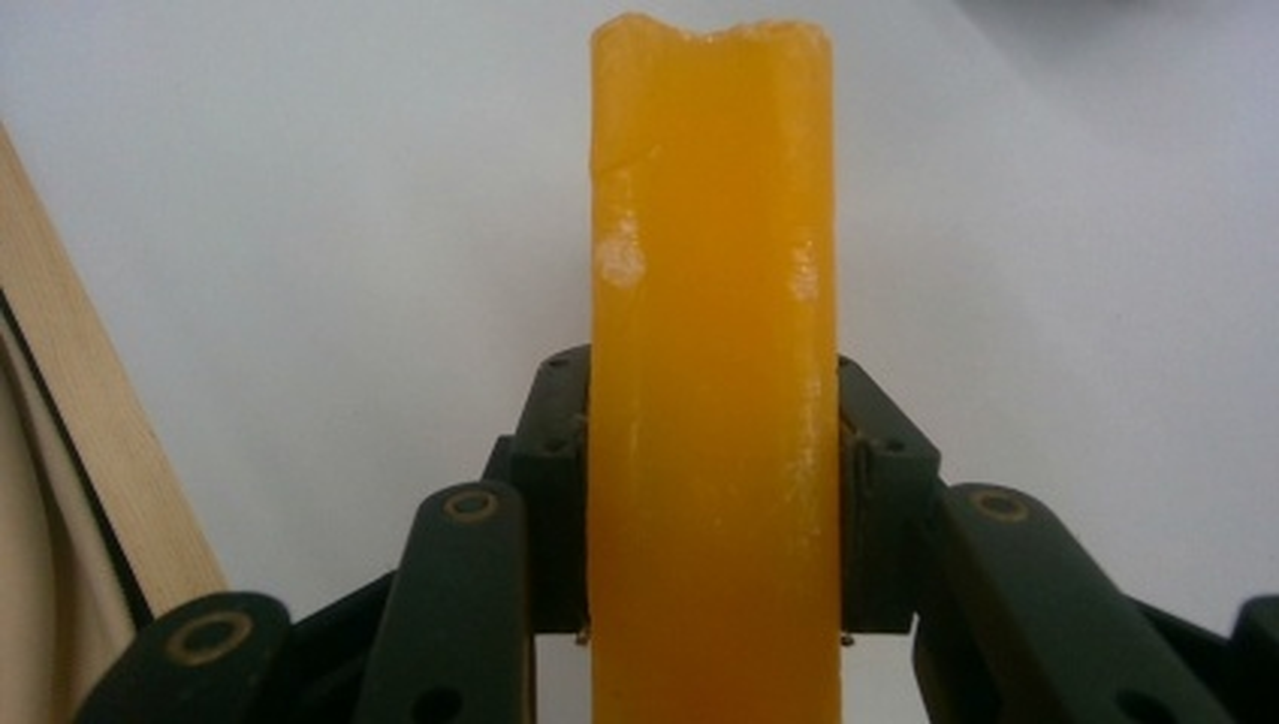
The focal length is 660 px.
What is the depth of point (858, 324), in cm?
16.8
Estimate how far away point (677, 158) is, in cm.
8.0
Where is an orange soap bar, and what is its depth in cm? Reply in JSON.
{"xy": [713, 499], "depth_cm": 7.7}
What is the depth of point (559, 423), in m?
0.083
